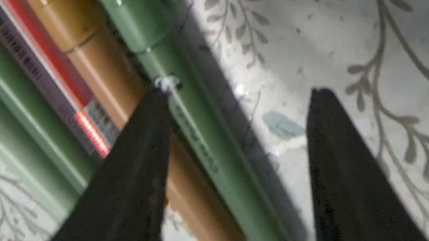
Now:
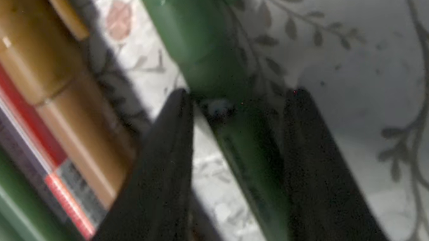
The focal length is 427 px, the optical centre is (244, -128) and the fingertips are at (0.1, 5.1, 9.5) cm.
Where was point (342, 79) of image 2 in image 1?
[313, 26]
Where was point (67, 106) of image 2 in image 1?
[93, 53]
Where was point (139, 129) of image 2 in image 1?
[150, 76]
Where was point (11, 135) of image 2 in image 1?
[47, 82]
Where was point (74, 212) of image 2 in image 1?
[99, 144]
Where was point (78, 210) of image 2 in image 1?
[102, 142]
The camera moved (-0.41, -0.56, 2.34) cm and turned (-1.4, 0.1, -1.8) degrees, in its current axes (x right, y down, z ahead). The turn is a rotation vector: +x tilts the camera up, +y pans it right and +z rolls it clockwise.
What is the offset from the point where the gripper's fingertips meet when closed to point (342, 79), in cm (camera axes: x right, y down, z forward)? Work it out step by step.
Same point in image 1: (313, 26)
Lens distortion: small
Without the rotation = (313, 26) rotated by (1.4, -0.1, 1.8) degrees = (307, 16)
Disparity in y = 16 − 79 = -63 px
Pixels from centre = 16 − (-128) = 144 px
Depth = (focal length × move down − pixels from centre × move ahead) / disparity = (427 × (-0.56) − 144 × 2.34) / (-63) = (-239.12 − 336.96) / (-63) = -576.08 / (-63) = 9.1 cm
Right of the camera ≈ 2.1 cm
Down from the camera ≈ 4.1 cm
From the fingertips = (right, down, depth) − fingertips = (2.1, 4.1, 9.1) − (0.1, 5.1, 9.5) = (2.0, -1.0, -0.4) cm
Between the fingers? maybe
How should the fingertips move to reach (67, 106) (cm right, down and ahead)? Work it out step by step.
Same point in image 1: (93, 53)
Lens distortion: small
Without the rotation = (93, 53) rotated by (1.4, -0.1, 1.8) degrees = (88, 36)
Disparity in y = 36 − 106 = -70 px
Pixels from centre = 36 − (-128) = 164 px
Depth = (focal length × move down − pixels from centre × move ahead) / disparity = (427 × (-0.56) − 164 × 2.34) / (-70) = (-239.12 − 383.76) / (-70) = -622.88 / (-70) = 8.9 cm
Right of the camera ≈ -3.7 cm
Down from the camera ≈ 4.6 cm
From the fingertips = (right, down, depth) − fingertips = (-3.7, 4.6, 8.9) − (0.1, 5.1, 9.5) = (-3.8, -0.5, -0.6) cm
Between the fingers? maybe
